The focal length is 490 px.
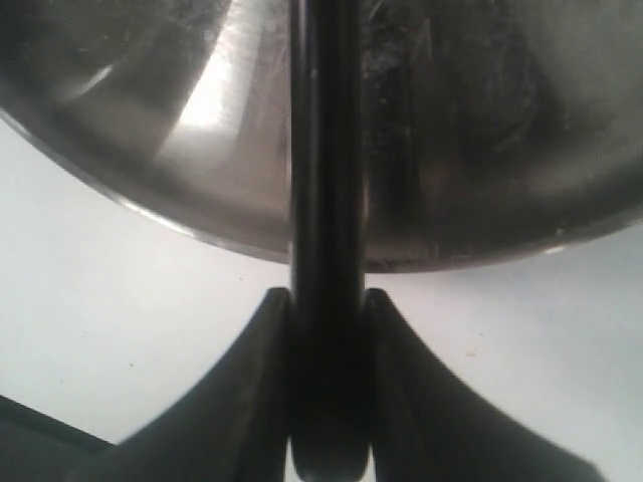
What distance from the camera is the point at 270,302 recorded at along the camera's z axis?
0.108m

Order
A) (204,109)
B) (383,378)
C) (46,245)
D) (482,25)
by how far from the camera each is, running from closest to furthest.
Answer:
1. (383,378)
2. (482,25)
3. (204,109)
4. (46,245)

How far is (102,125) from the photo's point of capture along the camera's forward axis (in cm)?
13.2

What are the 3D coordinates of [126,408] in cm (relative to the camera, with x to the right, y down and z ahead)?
(-7.9, 7.7, 20.4)

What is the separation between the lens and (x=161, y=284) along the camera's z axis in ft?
0.567

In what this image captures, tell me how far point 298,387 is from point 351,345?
0.045ft

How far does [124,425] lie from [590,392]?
17.6cm

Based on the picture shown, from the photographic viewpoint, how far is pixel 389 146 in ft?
0.421

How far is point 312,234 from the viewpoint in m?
0.100

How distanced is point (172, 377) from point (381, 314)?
118 millimetres

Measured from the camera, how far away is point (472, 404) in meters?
0.073

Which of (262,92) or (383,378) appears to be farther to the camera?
(262,92)

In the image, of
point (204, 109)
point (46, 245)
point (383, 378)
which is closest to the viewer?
point (383, 378)

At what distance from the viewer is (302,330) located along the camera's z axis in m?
0.101

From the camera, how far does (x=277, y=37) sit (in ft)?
0.416

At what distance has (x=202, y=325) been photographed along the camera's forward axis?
0.576ft

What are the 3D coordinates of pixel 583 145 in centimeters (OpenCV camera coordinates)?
(6.1, -1.8, 11.6)

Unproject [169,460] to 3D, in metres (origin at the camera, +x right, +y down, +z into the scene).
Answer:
(-0.019, 0.030, 0.062)

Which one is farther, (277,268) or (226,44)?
(277,268)

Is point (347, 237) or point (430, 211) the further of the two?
point (430, 211)

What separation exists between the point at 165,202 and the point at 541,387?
125 mm

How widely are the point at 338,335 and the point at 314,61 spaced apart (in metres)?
0.056

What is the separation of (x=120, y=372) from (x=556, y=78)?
18.1 centimetres
